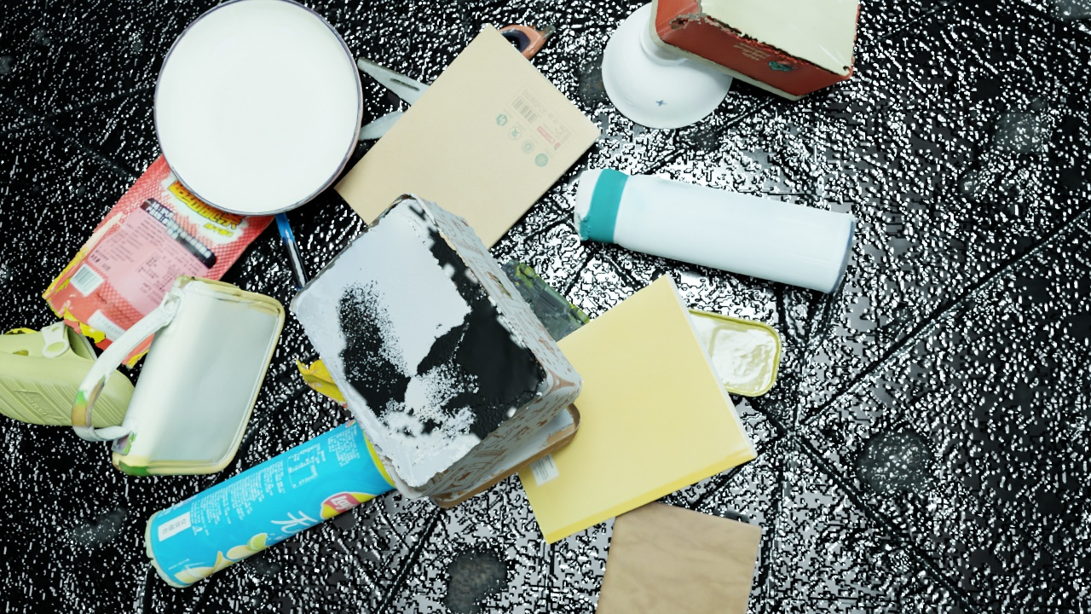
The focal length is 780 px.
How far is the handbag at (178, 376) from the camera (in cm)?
63.5
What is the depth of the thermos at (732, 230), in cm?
65.2
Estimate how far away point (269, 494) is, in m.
0.63
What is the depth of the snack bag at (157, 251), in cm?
71.7
